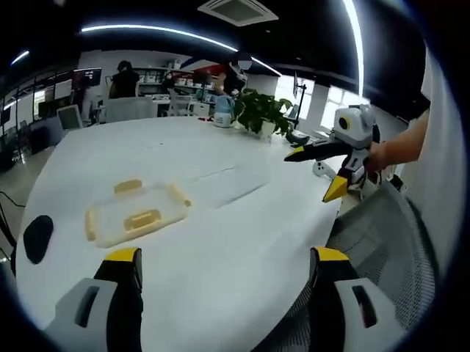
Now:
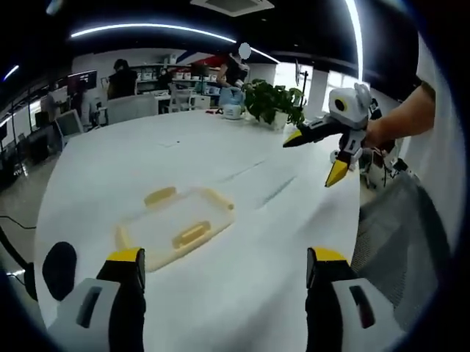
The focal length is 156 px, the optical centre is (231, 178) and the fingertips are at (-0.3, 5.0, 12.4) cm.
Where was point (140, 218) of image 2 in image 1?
[107, 203]
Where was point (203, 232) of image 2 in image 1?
[152, 219]
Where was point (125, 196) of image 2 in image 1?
[102, 185]
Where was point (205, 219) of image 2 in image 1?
[155, 208]
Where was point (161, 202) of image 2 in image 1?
[128, 192]
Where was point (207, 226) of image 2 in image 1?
[157, 215]
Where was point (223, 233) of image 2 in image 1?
[175, 225]
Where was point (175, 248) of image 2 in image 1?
[127, 230]
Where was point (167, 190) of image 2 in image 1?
[134, 182]
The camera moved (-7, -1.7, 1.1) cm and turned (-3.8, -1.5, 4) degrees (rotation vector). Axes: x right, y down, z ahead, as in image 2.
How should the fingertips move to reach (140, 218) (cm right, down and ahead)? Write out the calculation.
Match in image 1: (107, 203)
Lens distortion: too large to triangulate
Depth by eye ≈ 22.6 cm
Right of the camera ≈ -15.5 cm
Down from the camera ≈ 6.8 cm
From the fingertips = (right, down, depth) − fingertips = (-15.5, 6.8, 22.6) − (-0.3, 5.0, 12.4) = (-15.2, 1.8, 10.2) cm
Is that point where the fingertips would close? no
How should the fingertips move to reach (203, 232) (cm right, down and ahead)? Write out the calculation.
Match in image 1: (152, 219)
Lens distortion: too large to triangulate
Depth by eye ≈ 20.2 cm
Right of the camera ≈ -3.9 cm
Down from the camera ≈ 7.4 cm
From the fingertips = (right, down, depth) − fingertips = (-3.9, 7.4, 20.2) − (-0.3, 5.0, 12.4) = (-3.6, 2.4, 7.8) cm
Is that point where the fingertips would close? no
